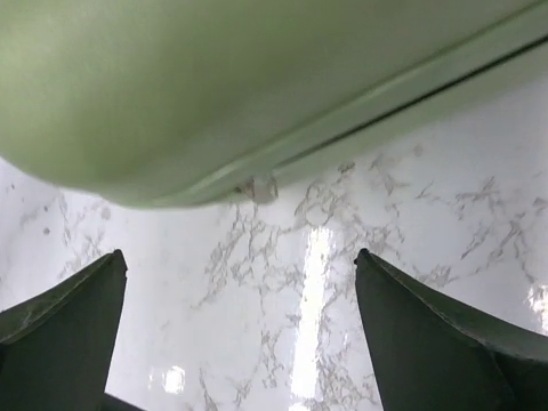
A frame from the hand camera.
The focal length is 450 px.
Input: Relative to pixel (541, 178), how far back does pixel (63, 222) sit? I need it in cm. Tell me briefly.
Output: Roughly 18.9 cm.
Input: Depth to pixel (248, 300), please. I need it in cm. Tell me briefly.
Output: 35.4 cm.
Input: Depth-wise, how much farther is pixel (462, 239) than pixel (236, 122)? I need it in cm. Tell me briefly.
Output: Around 8.3 cm deeper.
